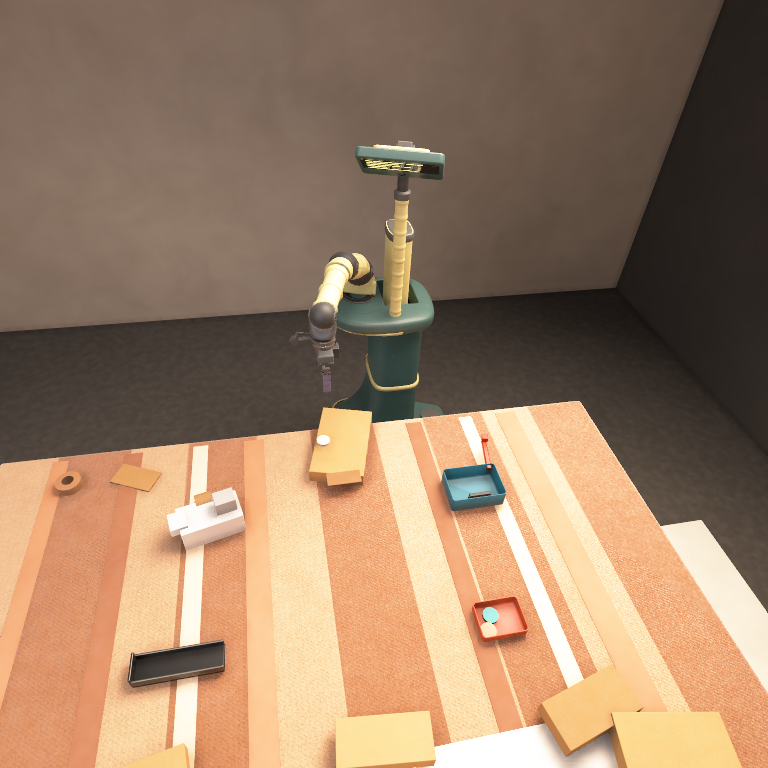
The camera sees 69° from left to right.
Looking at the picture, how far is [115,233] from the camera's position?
10.864 ft

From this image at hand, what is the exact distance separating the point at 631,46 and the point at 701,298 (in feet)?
4.973

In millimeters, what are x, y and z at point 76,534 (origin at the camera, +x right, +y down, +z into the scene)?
(-919, 450, 1683)

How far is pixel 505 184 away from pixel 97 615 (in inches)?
126.10

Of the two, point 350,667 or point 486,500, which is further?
point 486,500

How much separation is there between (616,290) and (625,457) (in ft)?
5.749

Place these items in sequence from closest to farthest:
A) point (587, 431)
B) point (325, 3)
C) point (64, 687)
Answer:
point (64, 687) → point (587, 431) → point (325, 3)

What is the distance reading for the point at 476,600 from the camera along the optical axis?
158.4cm

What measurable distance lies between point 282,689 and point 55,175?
2.926 m

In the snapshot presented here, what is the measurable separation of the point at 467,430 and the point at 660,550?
2.382ft

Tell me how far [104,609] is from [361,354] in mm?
2316

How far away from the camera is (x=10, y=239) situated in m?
3.218

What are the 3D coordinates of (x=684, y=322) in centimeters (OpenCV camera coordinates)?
(194.4, -39.8, 364.1)

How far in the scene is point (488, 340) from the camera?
3776 mm

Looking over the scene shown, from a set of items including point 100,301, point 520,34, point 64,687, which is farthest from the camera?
point 100,301

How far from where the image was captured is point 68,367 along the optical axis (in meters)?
3.384

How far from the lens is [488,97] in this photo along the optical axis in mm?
3203

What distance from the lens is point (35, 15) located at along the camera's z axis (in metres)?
2.571

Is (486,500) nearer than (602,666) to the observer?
No

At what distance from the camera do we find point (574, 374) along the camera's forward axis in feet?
11.664

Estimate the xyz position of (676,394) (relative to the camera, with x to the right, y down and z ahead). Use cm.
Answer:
(179.8, 6.5, 345.9)

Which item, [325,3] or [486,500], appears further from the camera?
[325,3]

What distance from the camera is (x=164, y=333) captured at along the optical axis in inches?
144.47
